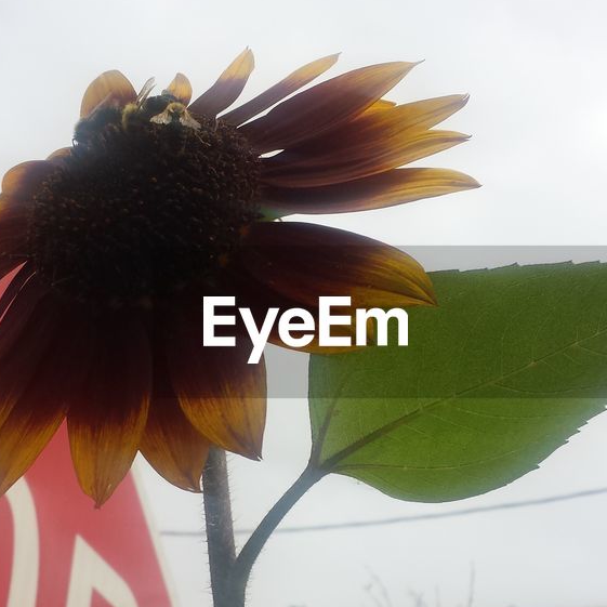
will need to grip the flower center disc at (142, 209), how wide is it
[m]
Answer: 0.052 m
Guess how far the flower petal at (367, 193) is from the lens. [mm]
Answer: 254 mm
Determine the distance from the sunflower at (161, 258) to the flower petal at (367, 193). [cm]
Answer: 4.9 cm
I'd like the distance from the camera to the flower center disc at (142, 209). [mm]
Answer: 241 mm
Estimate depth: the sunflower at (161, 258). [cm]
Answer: 24.1 cm
